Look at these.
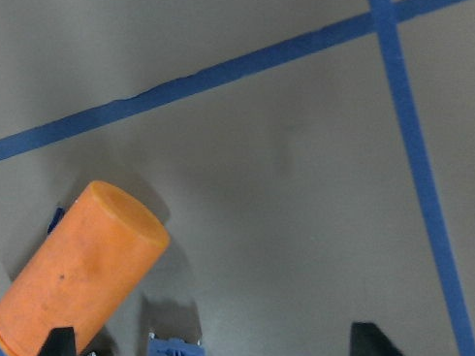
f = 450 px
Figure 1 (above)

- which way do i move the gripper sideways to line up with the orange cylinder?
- Left.
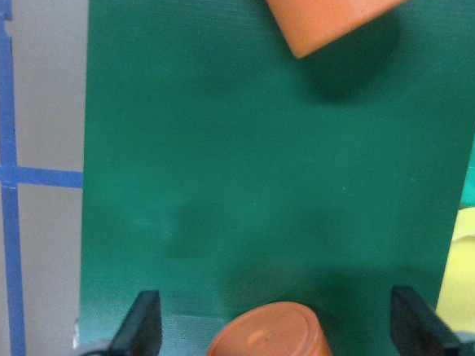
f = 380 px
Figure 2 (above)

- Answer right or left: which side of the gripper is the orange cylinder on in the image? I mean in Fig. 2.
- Right.
